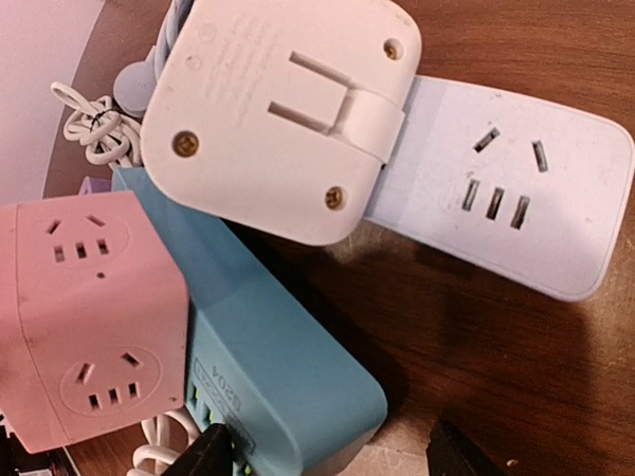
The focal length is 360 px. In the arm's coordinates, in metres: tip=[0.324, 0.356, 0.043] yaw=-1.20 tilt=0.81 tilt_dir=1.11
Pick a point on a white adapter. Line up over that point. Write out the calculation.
White adapter: at (275, 140)
Spot straight below the gripper: (330, 443)
Offset right in the image ≈ 0.009 m, after correcting for the viewing angle (in raw pixels, the point is left of the landing spot)
Offset up in the image ≈ 0.075 m
Image right, in the arm's axes = (cos(yaw), sin(yaw)) = (cos(-1.20), sin(-1.20)) = (0.362, -0.932)
Image up, in the arm's axes = (-sin(yaw), cos(yaw)) = (0.932, 0.362)
Move = offset right · image right + offset up · image up = 0.009 · (0.362, -0.932) + 0.075 · (0.932, 0.362) = (0.073, 0.019) m
New position = tip + move = (0.324, 0.356) + (0.073, 0.019) = (0.397, 0.375) m
Distance to move = √(0.073² + 0.019²) = 0.075 m
Already lined up (within 0.02 m)? 0.075 ≥ 0.02, so no
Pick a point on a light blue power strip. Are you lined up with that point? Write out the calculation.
Light blue power strip: at (300, 406)
Spot straight below the gripper: (330, 443)
Offset right in the image ≈ 0.004 m
Offset up in the image ≈ 0.017 m
Image right, in the arm's axes = (cos(yaw), sin(yaw)) = (cos(-1.20), sin(-1.20)) = (0.362, -0.932)
Image up, in the arm's axes = (-sin(yaw), cos(yaw)) = (0.932, 0.362)
Move = offset right · image right + offset up · image up = 0.004 · (0.362, -0.932) + 0.017 · (0.932, 0.362) = (0.017, 0.002) m
New position = tip + move = (0.324, 0.356) + (0.017, 0.002) = (0.341, 0.358) m
Distance to move = √(0.017² + 0.002²) = 0.017 m
Lined up (within 0.02 m)? 0.017 < 0.02, so yes
